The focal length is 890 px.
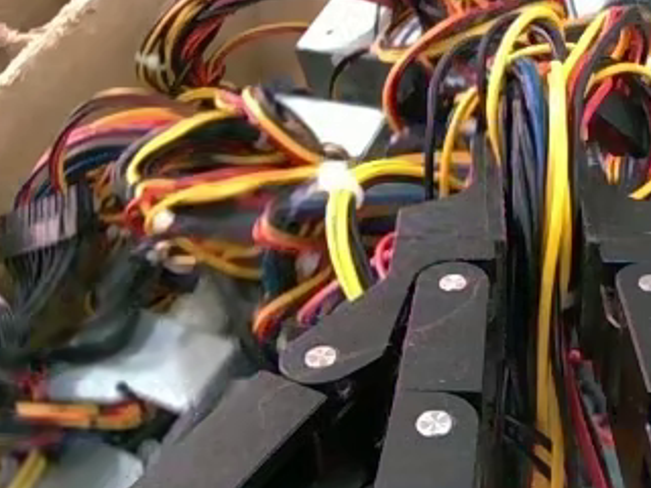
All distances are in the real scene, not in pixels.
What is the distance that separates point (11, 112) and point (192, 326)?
0.139 meters

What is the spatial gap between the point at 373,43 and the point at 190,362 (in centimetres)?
15.8

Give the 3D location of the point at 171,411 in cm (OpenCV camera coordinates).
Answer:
(-4.9, 5.5, 31.4)

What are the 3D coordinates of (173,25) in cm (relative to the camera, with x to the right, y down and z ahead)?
(-6.9, -10.2, 42.2)

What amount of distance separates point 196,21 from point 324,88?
0.219 ft

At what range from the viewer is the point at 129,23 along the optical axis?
1.466 ft

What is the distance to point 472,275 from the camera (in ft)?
0.383

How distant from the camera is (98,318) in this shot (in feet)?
1.079

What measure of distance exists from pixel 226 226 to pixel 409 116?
11.6 centimetres

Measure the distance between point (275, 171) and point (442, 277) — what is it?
0.564 feet

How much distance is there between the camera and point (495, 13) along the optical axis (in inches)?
13.82

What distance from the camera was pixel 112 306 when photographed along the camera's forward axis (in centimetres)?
32.7

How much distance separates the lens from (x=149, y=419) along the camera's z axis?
0.313m

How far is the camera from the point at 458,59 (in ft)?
1.148

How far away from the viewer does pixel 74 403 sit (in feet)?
1.007

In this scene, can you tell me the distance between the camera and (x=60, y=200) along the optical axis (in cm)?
34.0

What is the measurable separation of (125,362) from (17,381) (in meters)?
0.036

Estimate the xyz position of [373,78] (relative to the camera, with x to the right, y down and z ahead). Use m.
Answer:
(0.023, -0.078, 0.413)
